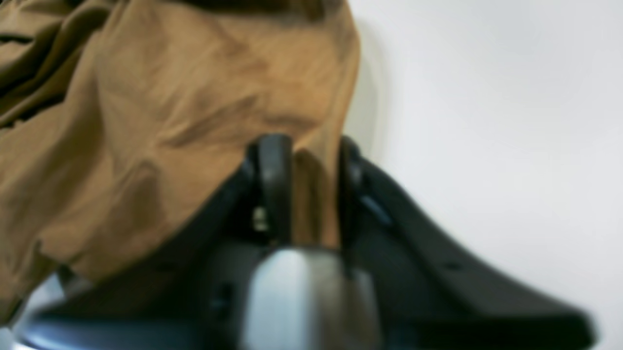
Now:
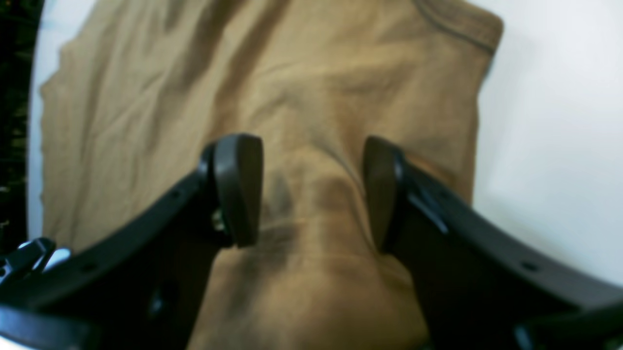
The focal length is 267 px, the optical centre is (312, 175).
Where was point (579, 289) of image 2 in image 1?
on the gripper
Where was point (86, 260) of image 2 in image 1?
on the gripper
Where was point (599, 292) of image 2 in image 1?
on the gripper
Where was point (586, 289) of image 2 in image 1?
on the gripper
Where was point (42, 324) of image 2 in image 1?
on the gripper
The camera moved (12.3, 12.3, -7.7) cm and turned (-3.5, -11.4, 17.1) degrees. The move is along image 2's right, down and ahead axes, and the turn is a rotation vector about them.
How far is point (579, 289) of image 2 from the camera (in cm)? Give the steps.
Match in image 1: it moves with the camera, so can't triangulate
Depth by eye ≈ 4.5 cm
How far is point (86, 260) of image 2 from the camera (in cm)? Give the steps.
Match in image 1: it moves with the camera, so can't triangulate
Depth by eye ≈ 5.5 cm
